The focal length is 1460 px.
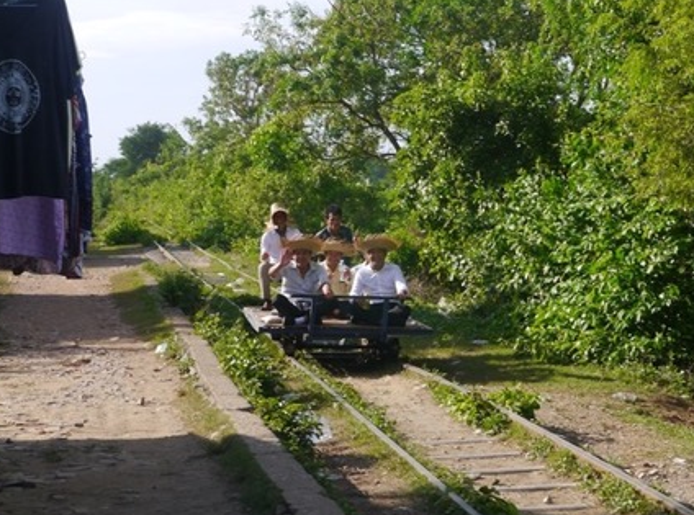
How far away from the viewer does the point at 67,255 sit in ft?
36.0

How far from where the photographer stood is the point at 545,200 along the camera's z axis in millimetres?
21093

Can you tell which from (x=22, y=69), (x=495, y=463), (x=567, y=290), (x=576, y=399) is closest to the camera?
(x=22, y=69)

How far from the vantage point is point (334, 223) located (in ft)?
65.0

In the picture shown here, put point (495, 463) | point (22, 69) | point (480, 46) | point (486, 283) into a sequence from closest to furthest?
point (22, 69), point (495, 463), point (486, 283), point (480, 46)

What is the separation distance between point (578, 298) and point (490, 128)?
7.09 meters

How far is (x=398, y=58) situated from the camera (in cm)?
3958

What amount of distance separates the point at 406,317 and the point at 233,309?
6.03 meters

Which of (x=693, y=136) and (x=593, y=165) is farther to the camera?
(x=593, y=165)

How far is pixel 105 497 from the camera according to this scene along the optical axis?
10.7 meters

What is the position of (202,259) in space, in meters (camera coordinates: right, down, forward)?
(-4.27, 0.05, 43.14)

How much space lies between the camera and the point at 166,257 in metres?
42.8

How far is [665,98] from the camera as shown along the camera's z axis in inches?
614

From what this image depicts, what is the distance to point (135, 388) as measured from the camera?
17.1 m

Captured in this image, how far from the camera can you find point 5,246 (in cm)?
1008

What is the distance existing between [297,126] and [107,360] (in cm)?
2091

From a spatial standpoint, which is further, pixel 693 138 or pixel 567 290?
pixel 567 290

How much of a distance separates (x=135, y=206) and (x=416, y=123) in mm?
53761

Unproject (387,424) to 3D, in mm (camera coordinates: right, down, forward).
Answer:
(402, 1675, 14642)

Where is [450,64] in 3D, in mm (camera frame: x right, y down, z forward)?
(2715, -5043, 38177)

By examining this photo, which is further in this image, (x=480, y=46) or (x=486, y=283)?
(x=480, y=46)

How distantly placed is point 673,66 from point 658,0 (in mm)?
777

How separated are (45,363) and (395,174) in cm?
991
